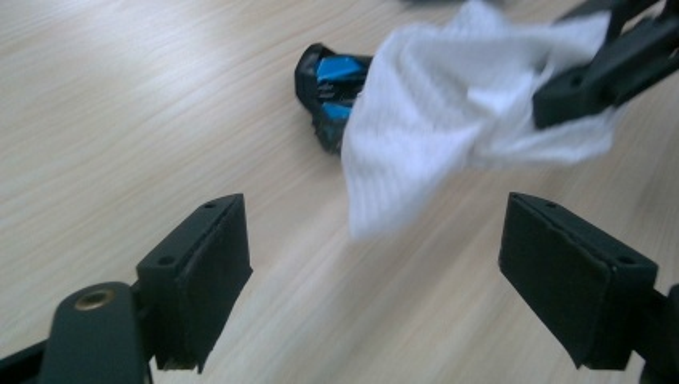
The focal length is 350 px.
Query: Which object has the greater depth, the spot at pixel (534, 263) or the spot at pixel (149, 239)?
[a] the spot at pixel (149, 239)
[b] the spot at pixel (534, 263)
Result: [a]
Query: Which is more close to camera, the spot at pixel (423, 288) or the spot at pixel (476, 100)?
[a] the spot at pixel (423, 288)
[b] the spot at pixel (476, 100)
Result: [b]
Query: quick check: the spot at pixel (404, 207) or the spot at pixel (577, 248) closer to cam?
[a] the spot at pixel (404, 207)
[b] the spot at pixel (577, 248)
Result: [b]
Query: Along the viewing direction, how far away is the spot at pixel (316, 112)?
[a] 0.12 meters
[b] 0.20 meters
Result: [b]
Query: How far is the spot at pixel (423, 288) from the spot at pixel (316, 112)?
[a] 0.11 meters
[b] 0.75 meters
[c] 0.40 meters
[d] 0.21 meters
Result: [a]
